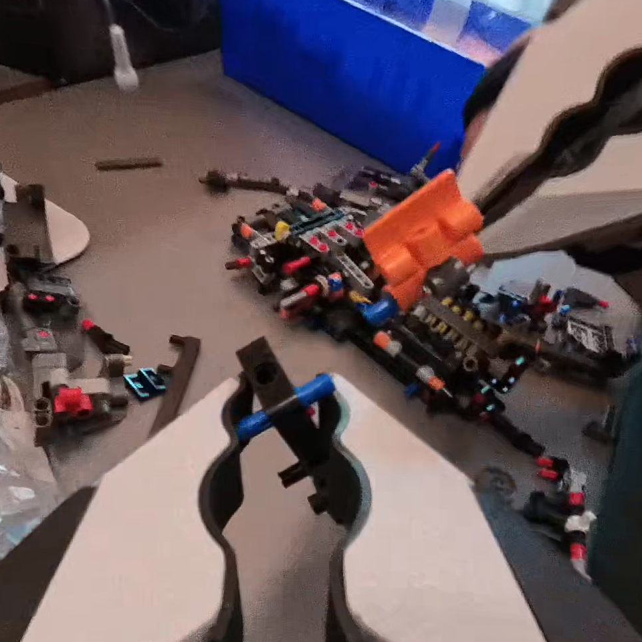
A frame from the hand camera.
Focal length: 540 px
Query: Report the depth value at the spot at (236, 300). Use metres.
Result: 0.337 m.
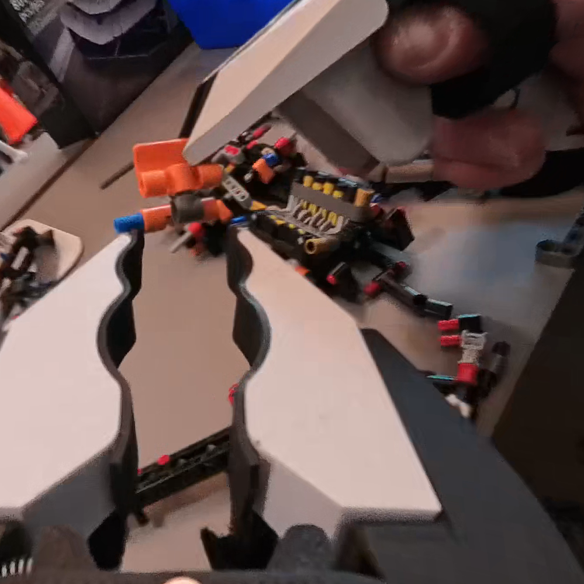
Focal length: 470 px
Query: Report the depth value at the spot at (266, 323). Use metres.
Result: 0.097 m.
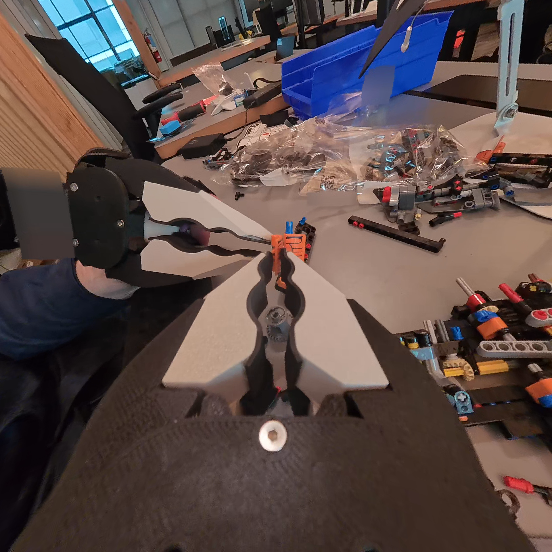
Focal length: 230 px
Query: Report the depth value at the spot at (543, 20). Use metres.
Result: 1.303 m.
